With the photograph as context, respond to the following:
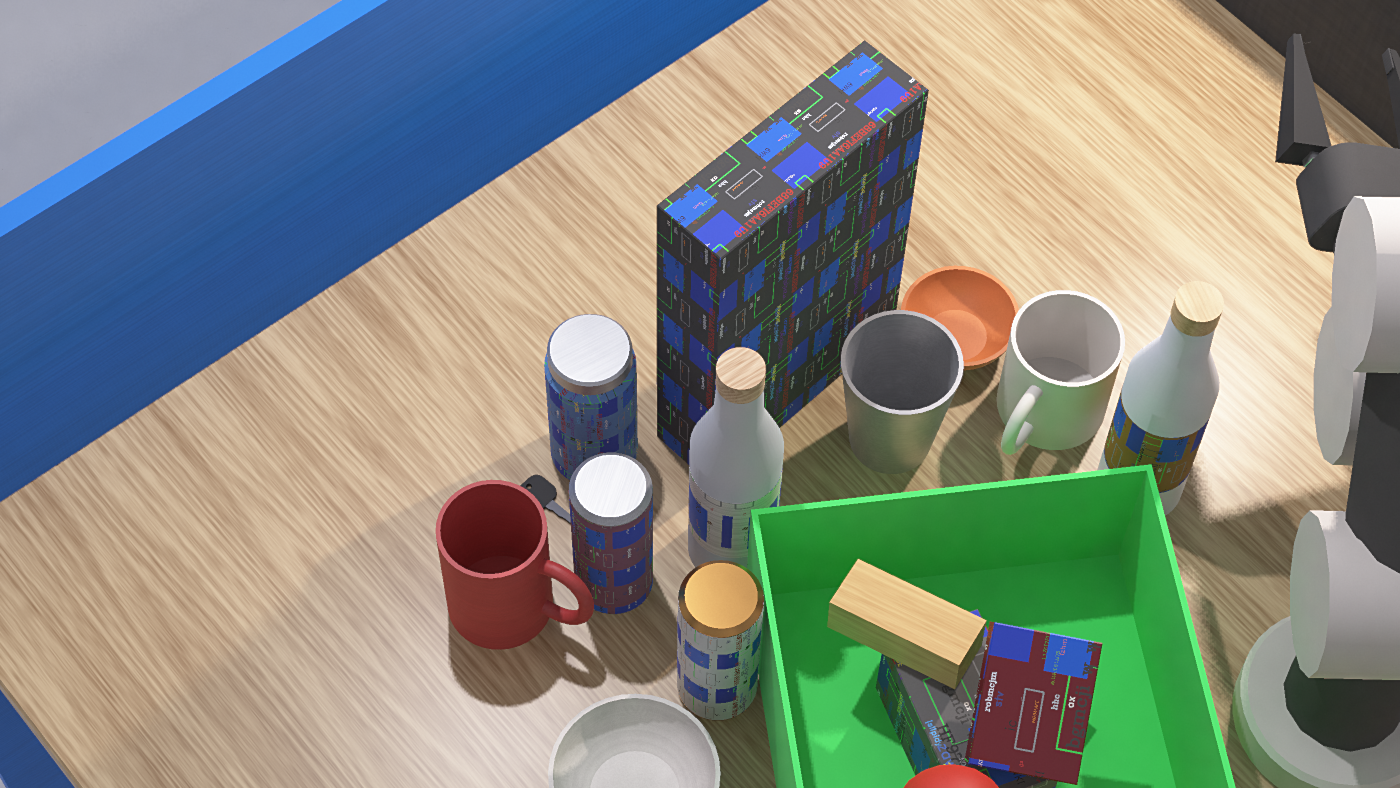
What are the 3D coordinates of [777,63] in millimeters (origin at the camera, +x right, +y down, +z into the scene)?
(59, -253, 1941)

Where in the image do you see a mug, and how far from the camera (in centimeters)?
(500, 544), 170.0 centimeters

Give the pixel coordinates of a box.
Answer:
(788, 241)

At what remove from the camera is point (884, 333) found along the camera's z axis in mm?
1717

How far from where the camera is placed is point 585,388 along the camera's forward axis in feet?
5.361

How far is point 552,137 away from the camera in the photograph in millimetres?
2022

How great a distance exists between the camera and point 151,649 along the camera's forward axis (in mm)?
1680

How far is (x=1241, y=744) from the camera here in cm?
165.0

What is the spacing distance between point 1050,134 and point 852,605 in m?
0.489

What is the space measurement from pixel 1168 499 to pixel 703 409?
325 millimetres

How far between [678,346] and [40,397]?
1.577 ft

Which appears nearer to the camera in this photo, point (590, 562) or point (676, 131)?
point (590, 562)

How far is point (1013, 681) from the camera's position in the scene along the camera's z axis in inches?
60.43

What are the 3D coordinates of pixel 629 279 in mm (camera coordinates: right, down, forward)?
(-51, -83, 1836)

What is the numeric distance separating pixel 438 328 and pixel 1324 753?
67.7cm

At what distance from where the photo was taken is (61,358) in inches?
70.04

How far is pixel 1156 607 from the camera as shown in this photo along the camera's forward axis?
1635 millimetres

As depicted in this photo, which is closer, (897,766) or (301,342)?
(897,766)

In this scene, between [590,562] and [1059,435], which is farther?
[1059,435]
